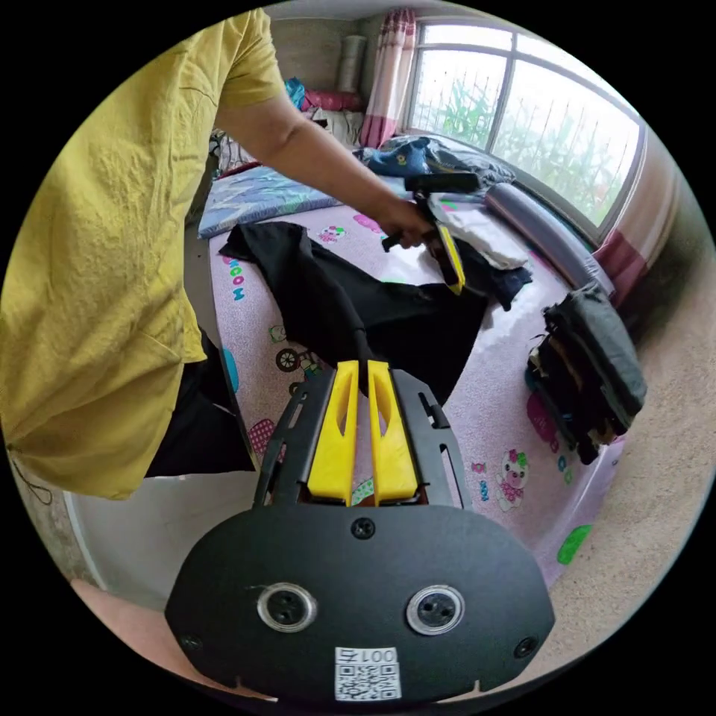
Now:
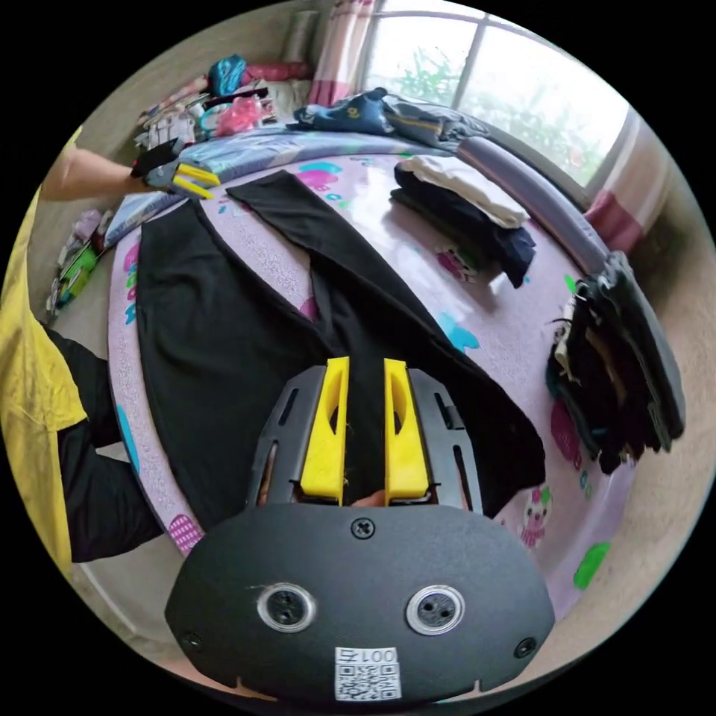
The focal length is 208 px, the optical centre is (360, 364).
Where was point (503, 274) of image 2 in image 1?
[499, 302]
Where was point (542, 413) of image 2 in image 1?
[519, 399]
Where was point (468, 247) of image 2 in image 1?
[475, 283]
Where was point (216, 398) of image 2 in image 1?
[311, 349]
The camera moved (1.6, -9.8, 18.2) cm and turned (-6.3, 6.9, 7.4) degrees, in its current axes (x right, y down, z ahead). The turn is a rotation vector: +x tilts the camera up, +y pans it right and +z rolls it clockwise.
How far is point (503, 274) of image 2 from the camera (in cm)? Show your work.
In image 1: (499, 302)
Lens distortion: too large to triangulate
Depth by eye: about 38.5 cm
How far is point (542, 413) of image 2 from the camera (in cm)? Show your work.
In image 1: (519, 399)
Lens distortion: too large to triangulate
Depth by eye: about 27.6 cm
